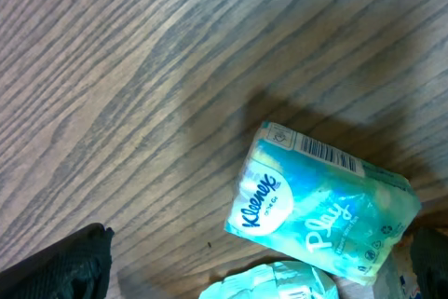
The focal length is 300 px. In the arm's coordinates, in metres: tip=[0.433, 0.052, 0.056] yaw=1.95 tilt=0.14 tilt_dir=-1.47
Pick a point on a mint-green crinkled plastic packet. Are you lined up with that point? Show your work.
Mint-green crinkled plastic packet: pixel (323, 207)
Where the gripper would land: (279, 182)
Gap right in the image ≈ 0.018 m
Gap up in the image ≈ -0.011 m
Image right, in the arm's axes = (cos(yaw), sin(yaw)) = (cos(1.95), sin(1.95)) = (-0.370, 0.929)
Image up, in the arm's axes = (-sin(yaw), cos(yaw)) = (-0.929, -0.370)
Move = gap right · image right + gap up · image up = 0.018 · (-0.370, 0.929) + (-0.011) · (-0.929, -0.370) = (0.004, 0.021) m
Goal = tip + move = (0.433, 0.052) + (0.004, 0.021) = (0.437, 0.073) m
Length of the move = √(0.004² + 0.021²) = 0.021 m
Lined up (within 0.02 m)? 0.021 ≥ 0.02, so no
